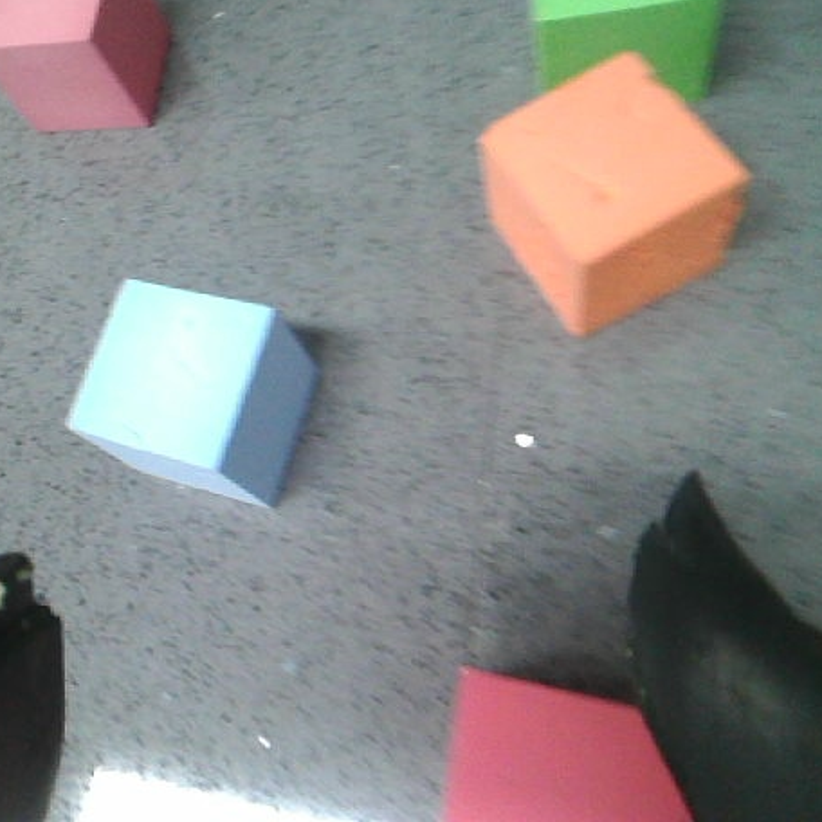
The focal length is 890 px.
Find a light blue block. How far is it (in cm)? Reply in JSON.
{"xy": [199, 384], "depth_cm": 30.0}
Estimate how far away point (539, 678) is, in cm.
29.3
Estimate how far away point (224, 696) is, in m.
0.318
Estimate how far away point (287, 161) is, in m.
0.398
